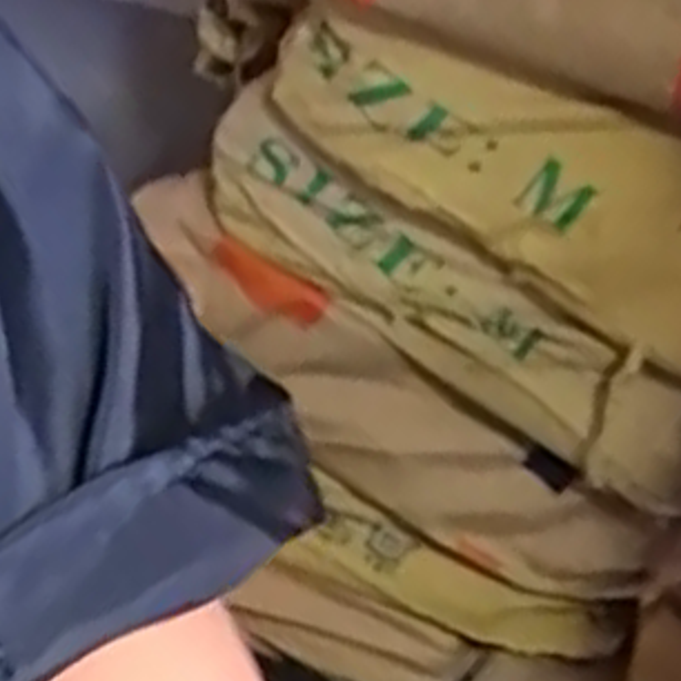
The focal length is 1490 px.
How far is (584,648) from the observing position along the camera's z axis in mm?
1292

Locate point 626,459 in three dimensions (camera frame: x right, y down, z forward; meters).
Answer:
(0.218, 0.091, 1.138)

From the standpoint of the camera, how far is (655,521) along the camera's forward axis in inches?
47.10

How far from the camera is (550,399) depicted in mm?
1143

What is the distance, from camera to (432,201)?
1.09 m

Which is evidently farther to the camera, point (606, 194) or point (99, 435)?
point (606, 194)

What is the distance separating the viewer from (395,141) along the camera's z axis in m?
1.08

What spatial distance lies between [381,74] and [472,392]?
27.6 cm

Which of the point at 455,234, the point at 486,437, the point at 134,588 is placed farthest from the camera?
the point at 486,437

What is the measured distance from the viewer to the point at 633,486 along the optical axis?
1154mm

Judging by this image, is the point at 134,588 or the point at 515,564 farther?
the point at 515,564

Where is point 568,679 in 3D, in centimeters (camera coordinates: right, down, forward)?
(20.1, 29.9, 130.6)

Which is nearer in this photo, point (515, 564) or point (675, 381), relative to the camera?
point (675, 381)

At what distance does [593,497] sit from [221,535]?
0.97 meters

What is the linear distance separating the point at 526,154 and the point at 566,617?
1.462 feet

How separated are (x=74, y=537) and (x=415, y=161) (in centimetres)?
84.3

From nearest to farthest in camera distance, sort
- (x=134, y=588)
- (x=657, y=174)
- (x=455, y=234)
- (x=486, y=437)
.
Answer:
(x=134, y=588), (x=657, y=174), (x=455, y=234), (x=486, y=437)

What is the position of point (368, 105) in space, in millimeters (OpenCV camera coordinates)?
(20, -171, 1088)

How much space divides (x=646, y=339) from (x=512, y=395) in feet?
0.50

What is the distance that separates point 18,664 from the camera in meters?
0.27

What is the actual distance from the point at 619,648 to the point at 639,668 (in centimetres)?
2.4

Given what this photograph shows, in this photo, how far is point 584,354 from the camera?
1.10 m

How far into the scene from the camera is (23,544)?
0.27m
